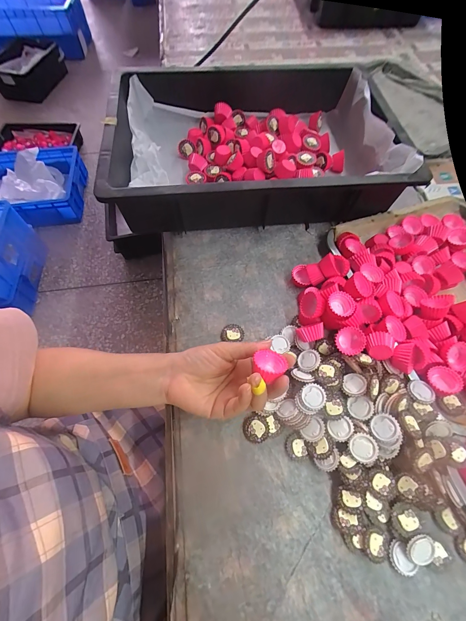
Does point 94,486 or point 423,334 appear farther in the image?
point 423,334

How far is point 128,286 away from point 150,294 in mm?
118

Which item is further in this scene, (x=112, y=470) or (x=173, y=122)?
(x=173, y=122)

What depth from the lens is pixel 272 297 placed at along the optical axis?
15.48 inches

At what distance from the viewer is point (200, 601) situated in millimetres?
251

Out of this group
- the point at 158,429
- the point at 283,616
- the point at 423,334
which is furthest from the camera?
the point at 158,429

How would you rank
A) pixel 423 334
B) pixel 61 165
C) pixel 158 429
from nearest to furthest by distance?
pixel 423 334 < pixel 158 429 < pixel 61 165

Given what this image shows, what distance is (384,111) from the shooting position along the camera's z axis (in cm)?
44.1

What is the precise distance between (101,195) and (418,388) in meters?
0.441

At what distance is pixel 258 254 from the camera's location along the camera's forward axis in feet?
1.389

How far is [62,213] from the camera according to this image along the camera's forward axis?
1.384 m

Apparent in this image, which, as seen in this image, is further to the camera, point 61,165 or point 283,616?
point 61,165

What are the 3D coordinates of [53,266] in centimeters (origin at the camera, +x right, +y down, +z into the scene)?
(-84.7, -20.8, 130.3)

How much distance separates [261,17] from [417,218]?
2.661 ft

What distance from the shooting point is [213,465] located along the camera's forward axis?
30.0 centimetres

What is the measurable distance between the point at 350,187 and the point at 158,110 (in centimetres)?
40.8

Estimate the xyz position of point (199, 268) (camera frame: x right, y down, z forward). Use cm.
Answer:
(-5.0, -6.1, 40.5)

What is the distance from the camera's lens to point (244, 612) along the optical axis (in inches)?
9.74

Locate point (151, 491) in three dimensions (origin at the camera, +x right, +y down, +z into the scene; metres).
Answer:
(-0.107, 0.238, 0.362)

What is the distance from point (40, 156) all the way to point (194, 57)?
118.1cm

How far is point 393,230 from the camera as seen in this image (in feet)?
1.400

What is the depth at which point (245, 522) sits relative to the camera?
0.912 ft

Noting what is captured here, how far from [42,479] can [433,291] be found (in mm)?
478
